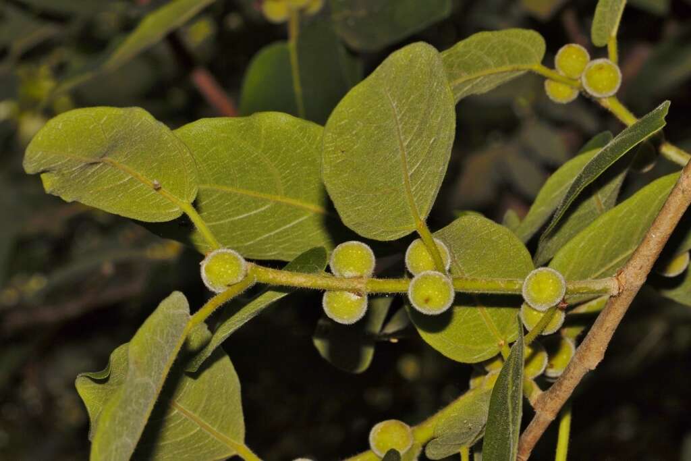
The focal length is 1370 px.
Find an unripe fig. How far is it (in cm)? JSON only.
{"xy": [431, 292], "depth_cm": 28.7}
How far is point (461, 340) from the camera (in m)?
0.32
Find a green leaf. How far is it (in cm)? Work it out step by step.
Position in the image: (391, 145)
Edge pixels: (364, 235), (421, 42)
Span in pixels = sqrt((421 - 364)^2 + (235 - 42)^2) = 201 px
Physical span ≈ 4.3 cm
Distance = focal length * physical span / span in pixels = 1370 * 4.3 / 201 = 29.3 cm
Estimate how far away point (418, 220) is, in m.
0.30
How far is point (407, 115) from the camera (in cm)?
28.9
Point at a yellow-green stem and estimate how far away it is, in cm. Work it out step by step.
Position in the image: (403, 283)
Edge pixels: (254, 277), (616, 288)
Span in pixels = sqrt((616 - 254)^2 + (288 - 277)^2) = 362 px
Physical span ≈ 7.7 cm
Distance = focal length * physical span / span in pixels = 1370 * 7.7 / 362 = 29.1 cm
